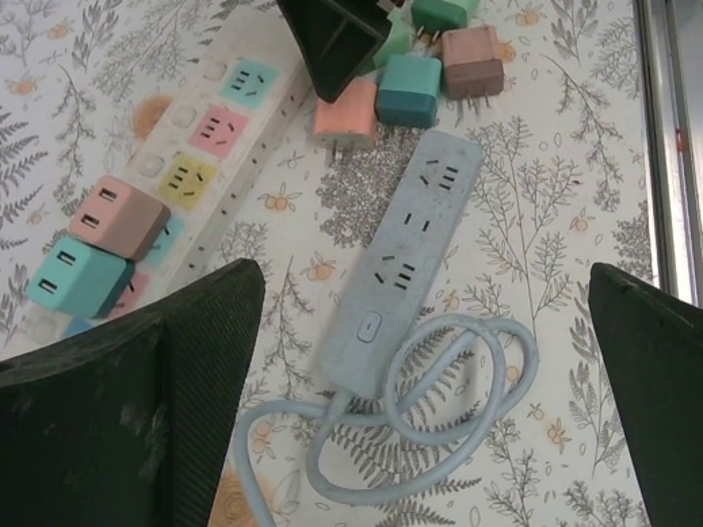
What distance along the pointing axis separates the jaws from the long white plastic power strip at column 224, row 123? Give it in centimeters.
Answer: I'd say 20.4 centimeters.
is the long white plastic power strip at column 224, row 123 on the gripper's right side
Answer: no
What's the spacing between the jaw tips and the grey power strip at column 392, row 279? Give it in centimeters.
Answer: The fingertips are 18.2 centimeters from the grey power strip at column 392, row 279.
Sideways adjustment for the square teal plug at column 411, row 81? Give it in centimeters.
Answer: Best guess: 1.0 centimeters left.
How much further along its pointing direction must the tool tip go to reach the level of the square teal plug at column 411, row 81? Give it in centimeters.
Answer: 22.7 centimeters or so.
